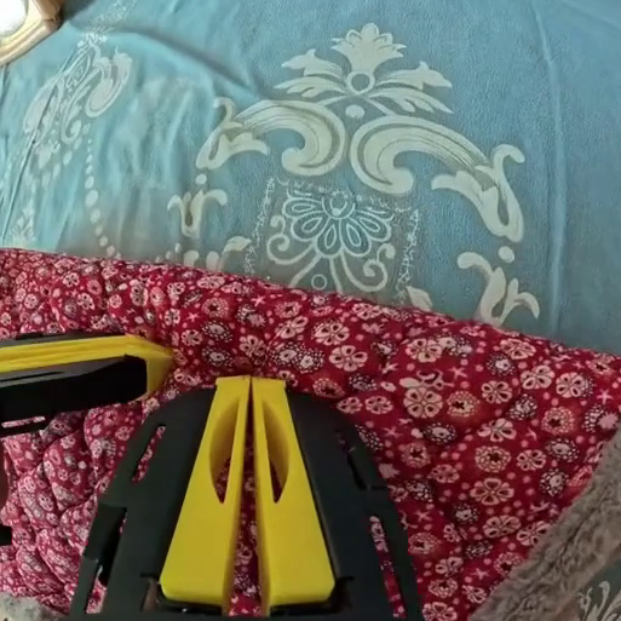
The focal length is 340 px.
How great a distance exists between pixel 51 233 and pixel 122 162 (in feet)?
0.399

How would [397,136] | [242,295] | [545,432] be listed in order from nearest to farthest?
[545,432]
[242,295]
[397,136]

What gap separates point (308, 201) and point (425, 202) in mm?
80

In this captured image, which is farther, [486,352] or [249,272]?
[249,272]

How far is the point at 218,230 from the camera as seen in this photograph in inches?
10.03

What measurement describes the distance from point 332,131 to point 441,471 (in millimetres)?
232

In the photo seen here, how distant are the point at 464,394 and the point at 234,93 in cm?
28.9

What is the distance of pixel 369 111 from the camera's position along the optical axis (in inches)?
9.35

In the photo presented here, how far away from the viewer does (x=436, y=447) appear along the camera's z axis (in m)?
0.135

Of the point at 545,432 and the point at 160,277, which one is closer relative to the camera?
the point at 545,432

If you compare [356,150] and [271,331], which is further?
[356,150]

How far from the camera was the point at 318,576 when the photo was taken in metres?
0.053

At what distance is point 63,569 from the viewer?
0.163 m

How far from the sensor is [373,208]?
22.9 cm

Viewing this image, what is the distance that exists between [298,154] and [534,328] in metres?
0.199

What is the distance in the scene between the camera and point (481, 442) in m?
0.132

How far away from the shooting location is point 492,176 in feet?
0.695

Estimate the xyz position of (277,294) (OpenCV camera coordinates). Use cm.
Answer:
(-1.6, -0.8, 17.1)

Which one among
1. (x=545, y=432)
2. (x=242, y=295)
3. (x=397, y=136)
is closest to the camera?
(x=545, y=432)

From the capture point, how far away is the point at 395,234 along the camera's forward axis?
0.224 meters

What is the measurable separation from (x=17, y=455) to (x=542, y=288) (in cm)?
41.3

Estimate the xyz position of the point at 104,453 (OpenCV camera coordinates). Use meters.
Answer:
(-0.129, 0.086, 0.173)

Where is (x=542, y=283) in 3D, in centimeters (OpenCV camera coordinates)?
(14.9, -2.4, 19.5)
